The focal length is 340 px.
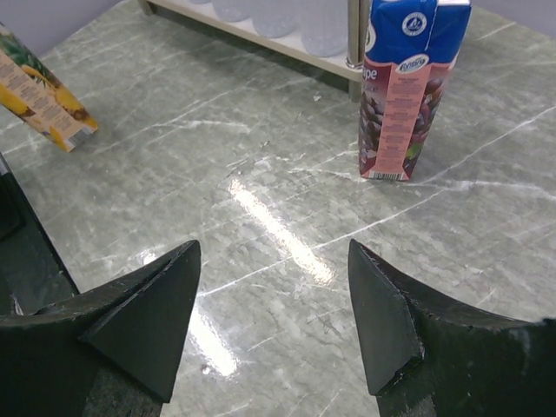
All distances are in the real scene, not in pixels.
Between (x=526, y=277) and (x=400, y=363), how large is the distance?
0.357m

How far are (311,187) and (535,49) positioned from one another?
1.224 feet

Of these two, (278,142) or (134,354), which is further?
(278,142)

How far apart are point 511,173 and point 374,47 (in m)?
0.258

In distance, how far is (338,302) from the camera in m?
0.374

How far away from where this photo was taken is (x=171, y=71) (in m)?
0.579

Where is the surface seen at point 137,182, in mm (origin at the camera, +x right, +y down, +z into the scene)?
(-211, -35, 491)

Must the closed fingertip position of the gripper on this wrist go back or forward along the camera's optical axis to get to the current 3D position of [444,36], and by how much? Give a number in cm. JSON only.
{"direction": "forward", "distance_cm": 9.1}

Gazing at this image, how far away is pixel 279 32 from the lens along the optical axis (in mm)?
471

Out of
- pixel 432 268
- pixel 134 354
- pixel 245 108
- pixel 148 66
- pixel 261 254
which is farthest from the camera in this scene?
pixel 148 66

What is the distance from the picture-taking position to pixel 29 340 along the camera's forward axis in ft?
0.172

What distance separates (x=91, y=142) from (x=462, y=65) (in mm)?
572

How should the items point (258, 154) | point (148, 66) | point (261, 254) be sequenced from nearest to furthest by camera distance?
point (261, 254), point (258, 154), point (148, 66)

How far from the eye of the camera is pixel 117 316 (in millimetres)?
78

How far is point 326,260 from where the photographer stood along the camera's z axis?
1.300 feet

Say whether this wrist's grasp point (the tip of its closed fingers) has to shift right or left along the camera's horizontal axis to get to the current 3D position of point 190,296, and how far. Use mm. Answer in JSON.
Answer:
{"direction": "left", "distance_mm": 31}

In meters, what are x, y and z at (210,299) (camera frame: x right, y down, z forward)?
(-0.086, 0.108, 0.399)

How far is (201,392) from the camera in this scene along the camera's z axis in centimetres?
35.8

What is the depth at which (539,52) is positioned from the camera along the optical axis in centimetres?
46.9

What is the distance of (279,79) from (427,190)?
0.279 m

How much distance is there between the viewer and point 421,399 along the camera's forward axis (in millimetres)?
72

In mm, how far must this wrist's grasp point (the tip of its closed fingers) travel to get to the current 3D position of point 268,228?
276

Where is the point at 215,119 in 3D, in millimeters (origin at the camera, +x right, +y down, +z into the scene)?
(-103, -132, 516)

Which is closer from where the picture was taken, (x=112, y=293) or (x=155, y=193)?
(x=112, y=293)

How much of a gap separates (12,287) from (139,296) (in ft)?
1.599

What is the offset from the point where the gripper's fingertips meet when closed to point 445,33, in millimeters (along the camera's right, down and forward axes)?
(119, -141, 89)
